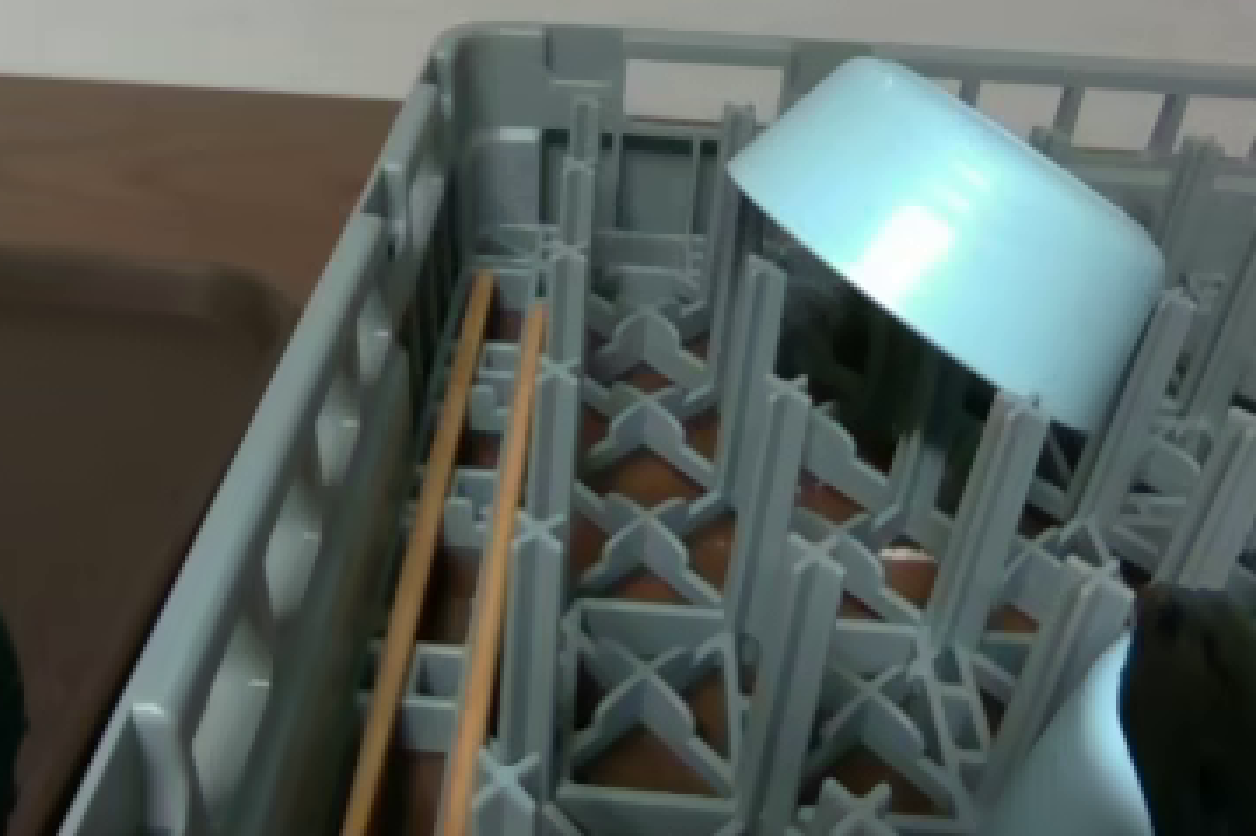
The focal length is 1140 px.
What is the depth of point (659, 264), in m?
0.448
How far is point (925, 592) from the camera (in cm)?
32.2
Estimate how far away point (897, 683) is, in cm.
28.1
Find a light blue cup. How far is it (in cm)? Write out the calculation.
Pixel: (1012, 264)
Opposite edges: (791, 110), (1130, 352)
Span in pixels = sqrt((1130 - 791)^2 + (352 - 110)^2) = 417 px
True span: about 10.1 cm
Depth = focal length * true span / span in pixels = 1140 * 10.1 / 417 = 27.6 cm
